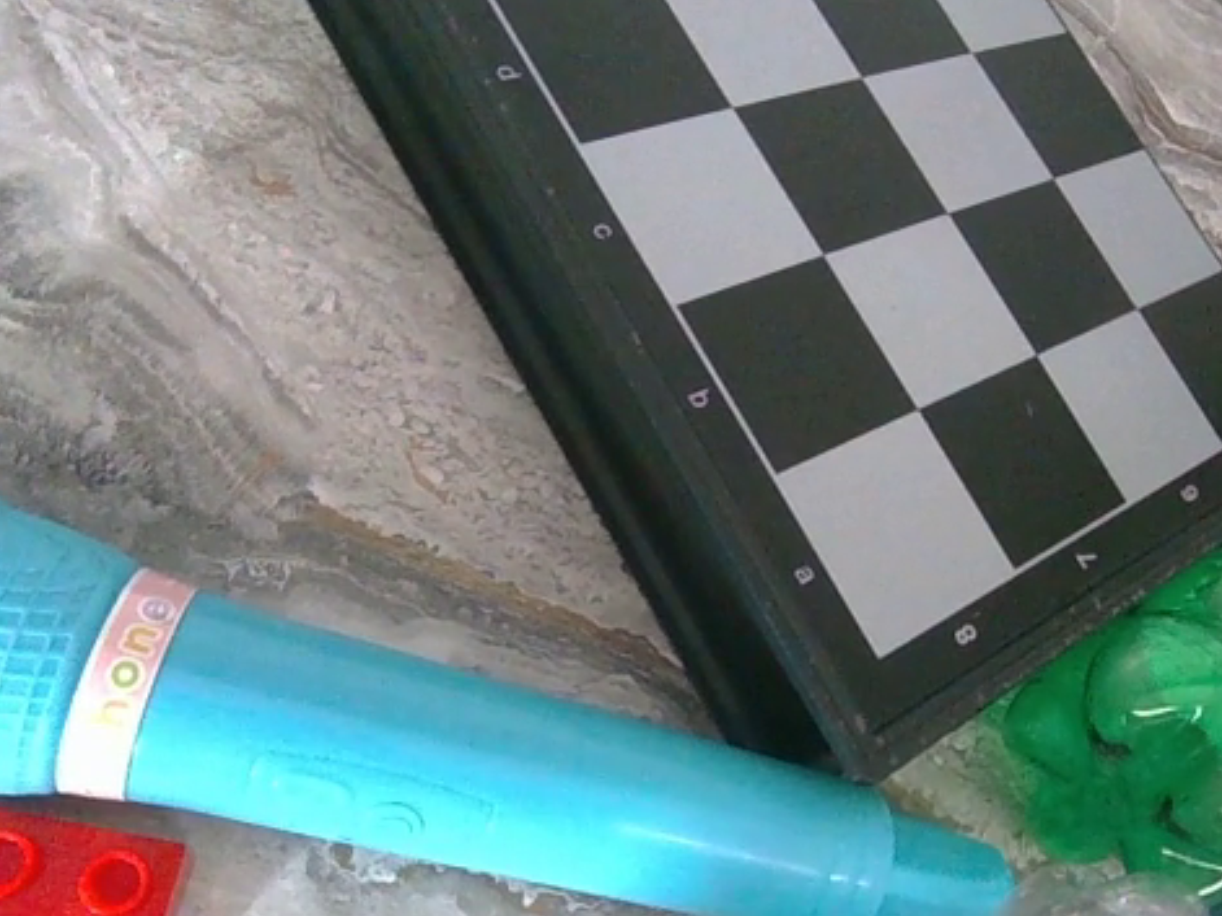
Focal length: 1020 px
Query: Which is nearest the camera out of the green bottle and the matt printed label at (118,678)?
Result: The matt printed label
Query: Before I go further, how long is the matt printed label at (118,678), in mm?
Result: 35mm
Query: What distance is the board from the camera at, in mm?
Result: 218mm
